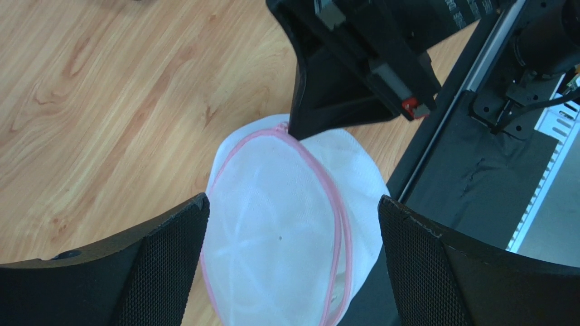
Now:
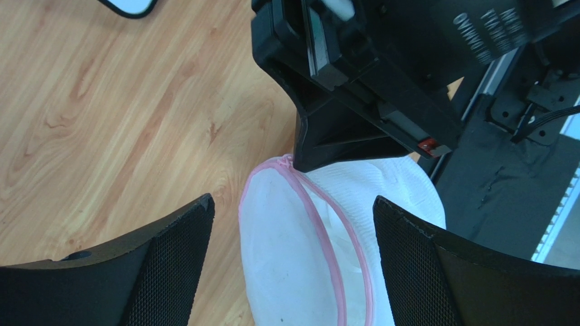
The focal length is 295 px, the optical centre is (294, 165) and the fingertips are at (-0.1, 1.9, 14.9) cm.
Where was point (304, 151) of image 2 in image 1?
[300, 115]
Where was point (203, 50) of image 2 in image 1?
[202, 36]
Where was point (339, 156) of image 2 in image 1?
[333, 123]
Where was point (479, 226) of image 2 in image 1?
[461, 214]
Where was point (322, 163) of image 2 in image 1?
[317, 129]
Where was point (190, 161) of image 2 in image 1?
[184, 143]
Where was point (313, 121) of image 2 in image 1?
[311, 79]
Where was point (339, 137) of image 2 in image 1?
[333, 100]
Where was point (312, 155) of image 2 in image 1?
[308, 121]
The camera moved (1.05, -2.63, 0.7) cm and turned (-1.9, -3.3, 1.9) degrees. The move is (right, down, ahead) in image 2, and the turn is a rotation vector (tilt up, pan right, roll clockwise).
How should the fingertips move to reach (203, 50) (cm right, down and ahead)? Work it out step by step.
Same point in image 1: (202, 36)
Lens distortion: small
With the camera's turn undone = (202, 36) rotated by (1.9, 3.3, -1.9) degrees = (215, 29)
Shift in y = 29 − 50 = -21 px
Pixels from centre = 29 − 165 = -136 px
Depth = (focal length × move down − pixels from centre × move ahead) ÷ shift = (295 × (-2.63) − (-136) × 0.7) ÷ (-21) = (-775.85 − (-95.2)) ÷ (-21) = -680.65 ÷ (-21) = 32.4 cm
Right of the camera = (x − centre x) × depth ÷ focal length = (203 − 294) × 32.4 ÷ 295 = -10.0 cm
Down from the camera = (y − centre y) × depth ÷ focal length = (50 − 165) × 32.4 ÷ 295 = -12.6 cm
Offset = (right, down, depth) − fingertips = (-10.0, -12.6, 32.4) − (-0.1, 1.9, 14.9) = (-9.9, -14.5, 17.5) cm
Between the fingers? no
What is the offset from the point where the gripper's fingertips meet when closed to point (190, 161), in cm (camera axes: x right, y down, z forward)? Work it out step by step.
Same point in image 1: (184, 143)
Lens distortion: small
With the camera's turn undone = (184, 143) rotated by (1.9, 3.3, -1.9) degrees = (202, 137)
Shift in y = 137 − 161 = -24 px
Pixels from centre = 137 − 165 = -28 px
Depth = (focal length × move down − pixels from centre × move ahead) ÷ shift = (295 × (-2.63) − (-28) × 0.7) ÷ (-24) = (-775.85 − (-19.6)) ÷ (-24) = -756.25 ÷ (-24) = 31.5 cm
Right of the camera = (x − centre x) × depth ÷ focal length = (190 − 294) × 31.5 ÷ 295 = -11.1 cm
Down from the camera = (y − centre y) × depth ÷ focal length = (161 − 165) × 31.5 ÷ 295 = -0.4 cm
Offset = (right, down, depth) − fingertips = (-11.1, -0.4, 31.5) − (-0.1, 1.9, 14.9) = (-11.0, -2.3, 16.6) cm
Between the fingers? no
